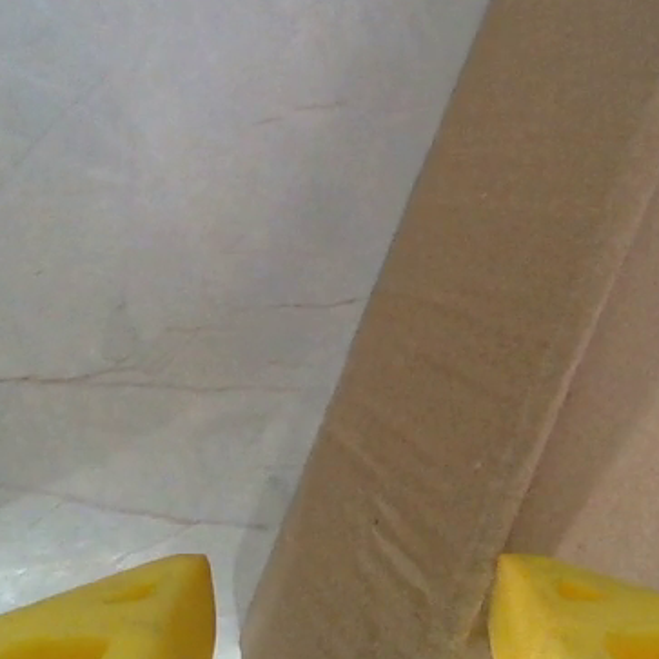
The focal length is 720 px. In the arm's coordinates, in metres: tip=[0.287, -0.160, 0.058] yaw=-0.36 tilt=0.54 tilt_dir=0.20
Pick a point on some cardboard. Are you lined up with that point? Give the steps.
Cardboard: at (636, 39)
Where the gripper would land: (351, 593)
Gap right in the image ≈ 0.034 m
Gap up in the image ≈ 0.071 m
Image right, in the arm's axes = (cos(yaw), sin(yaw)) = (cos(-0.36), sin(-0.36)) = (0.936, -0.352)
Image up, in the arm's axes = (-sin(yaw), cos(yaw)) = (0.352, 0.936)
Move = gap right · image right + gap up · image up = 0.034 · (0.936, -0.352) + 0.071 · (0.352, 0.936) = (0.057, 0.054) m
New position = tip + move = (0.287, -0.160) + (0.057, 0.054) = (0.344, -0.106) m
Distance to move = √(0.057² + 0.054²) = 0.079 m
Lined up (within 0.02 m)? 0.079 ≥ 0.02, so no
